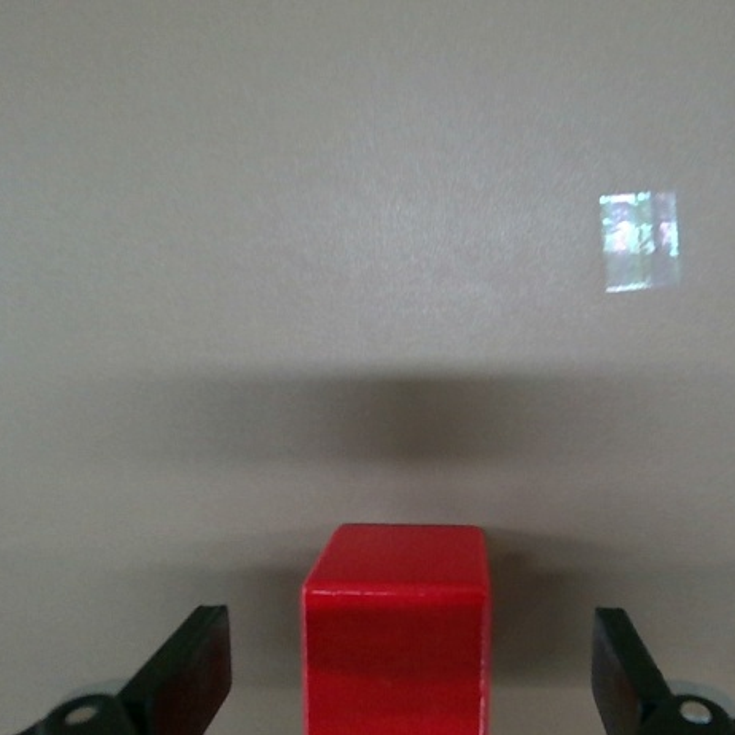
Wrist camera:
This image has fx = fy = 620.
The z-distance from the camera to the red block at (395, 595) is 0.156 m.
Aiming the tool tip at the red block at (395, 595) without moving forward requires 0.004 m left and 0.010 m up.
